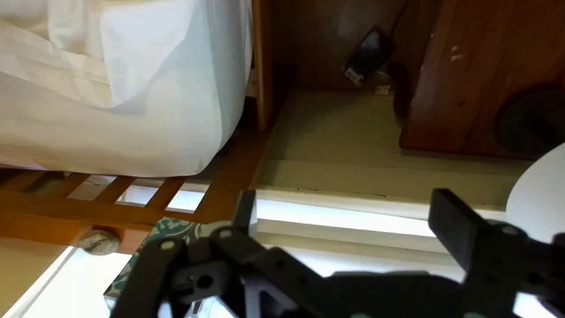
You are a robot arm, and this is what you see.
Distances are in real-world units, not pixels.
Q1. Measure how far the point at [122, 145] and the point at [30, 62] are from each other. Reply in plain English.
A1. My estimate is 6.7 inches.

Q2. How far away does the point at [16, 232] sit from the point where this was shot? Reply in plain English.
A2. Roughly 23.4 inches.

Q3. If I'm looking through this camera, how far away is the point at [288, 272]? Reply in plain English.
A3. Estimated at 3.5 inches.

Q4. The point at [425, 141] — depth? Reply in plain English.
A4. I'd estimate 31.1 inches.

Q5. What's nearer the camera in this picture, the point at [122, 145] or the point at [30, 62]? Reply in plain English.
A5. The point at [30, 62] is nearer.

Q6. how much further is the point at [188, 109] than the point at [492, 291] from the cam
Reply in plain English.
A6. Just about 17.2 inches.

Q7. Say how far the point at [425, 141] is from the point at [288, 272]. Reply in plain English.
A7. Just about 30.9 inches.

